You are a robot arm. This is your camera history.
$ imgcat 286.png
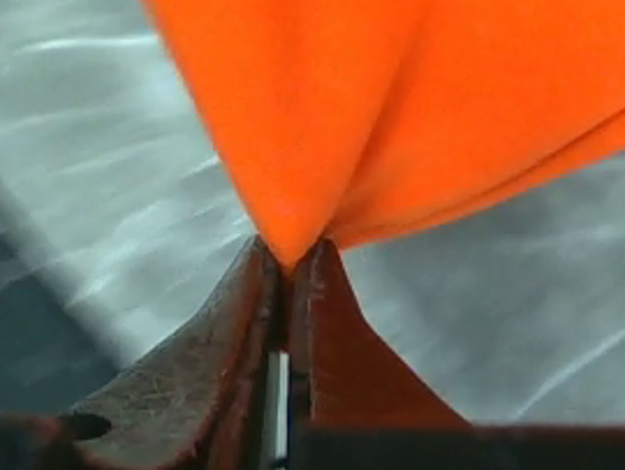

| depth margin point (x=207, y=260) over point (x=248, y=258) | 66 millimetres |
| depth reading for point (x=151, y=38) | 182 millimetres |
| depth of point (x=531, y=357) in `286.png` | 198 millimetres |
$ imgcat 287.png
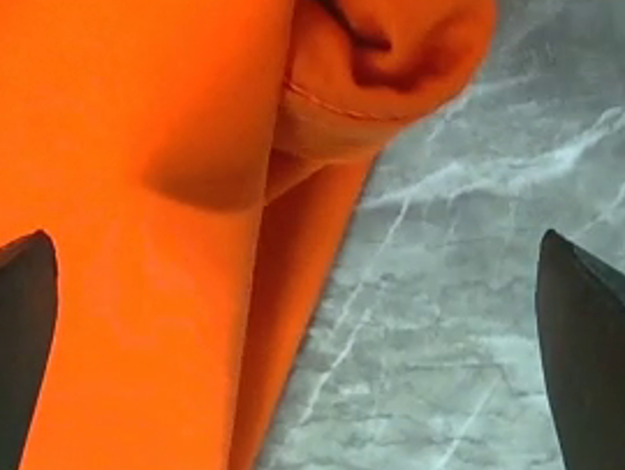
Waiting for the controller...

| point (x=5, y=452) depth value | 130 millimetres |
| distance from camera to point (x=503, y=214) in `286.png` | 185 millimetres |
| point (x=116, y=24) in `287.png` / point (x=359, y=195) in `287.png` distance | 63 millimetres |
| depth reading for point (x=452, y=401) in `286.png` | 205 millimetres |
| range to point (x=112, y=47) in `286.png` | 184 millimetres |
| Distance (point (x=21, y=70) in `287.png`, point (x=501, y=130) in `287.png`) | 91 millimetres |
